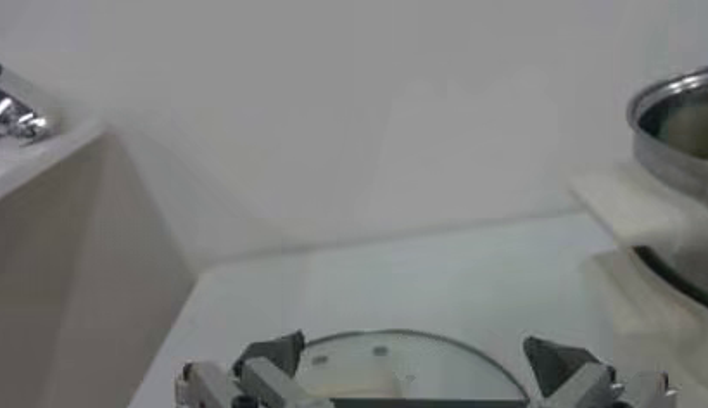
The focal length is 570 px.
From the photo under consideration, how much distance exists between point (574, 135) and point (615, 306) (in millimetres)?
386

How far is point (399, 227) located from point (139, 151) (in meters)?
0.327

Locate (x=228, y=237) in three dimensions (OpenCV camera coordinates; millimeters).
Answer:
(-157, 43, 735)

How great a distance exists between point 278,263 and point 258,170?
11.7 cm

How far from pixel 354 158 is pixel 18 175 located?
0.340 meters

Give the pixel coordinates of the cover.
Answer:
(360, 362)

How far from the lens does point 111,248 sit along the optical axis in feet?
2.465

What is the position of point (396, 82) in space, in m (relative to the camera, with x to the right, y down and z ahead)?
(0.049, -0.137, 0.642)

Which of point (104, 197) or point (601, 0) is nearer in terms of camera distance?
point (601, 0)

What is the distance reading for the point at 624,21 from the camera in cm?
59.8

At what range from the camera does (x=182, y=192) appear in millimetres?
714

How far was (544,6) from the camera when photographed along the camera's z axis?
0.598 m

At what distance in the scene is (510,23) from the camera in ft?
1.993

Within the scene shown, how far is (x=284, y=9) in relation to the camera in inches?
24.31

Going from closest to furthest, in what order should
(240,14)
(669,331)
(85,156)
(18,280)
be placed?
(669,331) → (240,14) → (85,156) → (18,280)

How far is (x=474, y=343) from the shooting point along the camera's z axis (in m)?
0.505

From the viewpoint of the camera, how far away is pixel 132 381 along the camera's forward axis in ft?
2.743

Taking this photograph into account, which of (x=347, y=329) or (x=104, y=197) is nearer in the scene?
(x=347, y=329)
